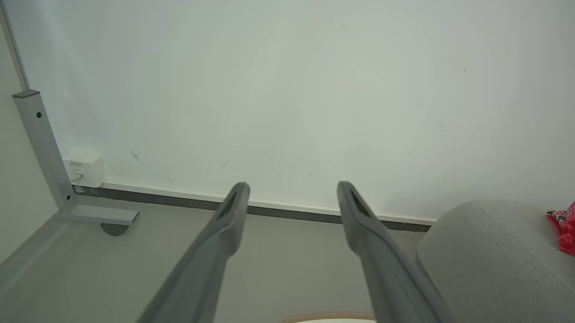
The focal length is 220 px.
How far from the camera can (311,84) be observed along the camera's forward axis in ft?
1.89

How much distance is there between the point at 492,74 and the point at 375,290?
80.8cm

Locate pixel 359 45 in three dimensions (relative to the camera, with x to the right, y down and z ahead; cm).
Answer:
(17.5, -31.3, 53.2)

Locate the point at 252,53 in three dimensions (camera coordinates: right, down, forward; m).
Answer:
(-0.087, -0.287, 0.527)

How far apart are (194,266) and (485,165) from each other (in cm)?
99.3

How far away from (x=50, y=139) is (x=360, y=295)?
34.35 inches

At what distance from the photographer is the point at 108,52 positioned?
50.2 cm

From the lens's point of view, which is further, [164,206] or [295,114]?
[164,206]

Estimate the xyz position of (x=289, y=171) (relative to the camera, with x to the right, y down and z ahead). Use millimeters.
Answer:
(2, -1, 711)

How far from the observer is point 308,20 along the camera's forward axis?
500mm

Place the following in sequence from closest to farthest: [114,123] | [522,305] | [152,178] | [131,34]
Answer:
[522,305] → [131,34] → [114,123] → [152,178]

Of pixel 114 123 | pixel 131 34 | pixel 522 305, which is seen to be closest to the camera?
pixel 522 305

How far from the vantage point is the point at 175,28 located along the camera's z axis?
0.49 m

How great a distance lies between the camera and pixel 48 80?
0.52 metres

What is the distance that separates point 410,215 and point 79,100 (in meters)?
1.14

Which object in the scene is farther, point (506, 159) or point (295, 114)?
point (506, 159)

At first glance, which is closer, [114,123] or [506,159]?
[114,123]

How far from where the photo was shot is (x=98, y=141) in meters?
0.61

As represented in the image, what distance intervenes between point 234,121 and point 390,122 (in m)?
0.45

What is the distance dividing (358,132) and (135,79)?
0.62 meters

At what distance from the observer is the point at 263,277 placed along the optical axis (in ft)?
1.98

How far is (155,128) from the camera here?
1.994 ft

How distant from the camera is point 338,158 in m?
0.70
